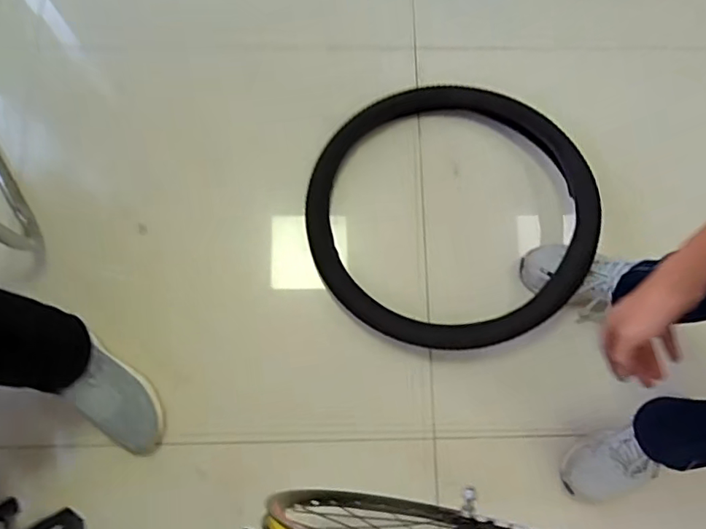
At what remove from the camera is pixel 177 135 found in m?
1.103

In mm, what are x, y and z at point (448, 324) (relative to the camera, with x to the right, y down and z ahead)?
(174, 110, 971)

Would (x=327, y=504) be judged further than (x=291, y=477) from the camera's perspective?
No

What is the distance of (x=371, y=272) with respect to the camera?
100.1cm

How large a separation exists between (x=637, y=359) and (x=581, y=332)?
0.446 metres

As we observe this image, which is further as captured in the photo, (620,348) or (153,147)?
(153,147)

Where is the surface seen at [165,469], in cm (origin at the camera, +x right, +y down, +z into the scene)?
(-32.1, 35.1, 90.7)

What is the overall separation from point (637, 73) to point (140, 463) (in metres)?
1.265

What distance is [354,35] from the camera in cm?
110.8

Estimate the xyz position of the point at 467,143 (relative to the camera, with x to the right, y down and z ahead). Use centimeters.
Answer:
(22.3, -23.6, 103.8)

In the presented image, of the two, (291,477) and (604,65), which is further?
(604,65)

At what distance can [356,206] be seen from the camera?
1.033 metres

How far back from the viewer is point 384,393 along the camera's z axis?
3.205 feet

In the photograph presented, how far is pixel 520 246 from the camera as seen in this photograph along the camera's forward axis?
39.79 inches

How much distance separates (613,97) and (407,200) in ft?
1.806

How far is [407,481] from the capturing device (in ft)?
3.074

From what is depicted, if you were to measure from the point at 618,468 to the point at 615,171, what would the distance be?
0.680 m

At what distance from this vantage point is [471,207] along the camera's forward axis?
3.379ft

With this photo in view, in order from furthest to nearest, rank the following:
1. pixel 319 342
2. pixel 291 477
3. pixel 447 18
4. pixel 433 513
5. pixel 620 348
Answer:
pixel 447 18 > pixel 319 342 > pixel 291 477 > pixel 433 513 > pixel 620 348

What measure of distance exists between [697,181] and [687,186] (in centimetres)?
2.3

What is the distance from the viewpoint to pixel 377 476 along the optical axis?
93.7 centimetres

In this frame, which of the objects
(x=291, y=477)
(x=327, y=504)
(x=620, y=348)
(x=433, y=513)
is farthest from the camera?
(x=291, y=477)

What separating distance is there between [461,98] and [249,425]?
0.740 m
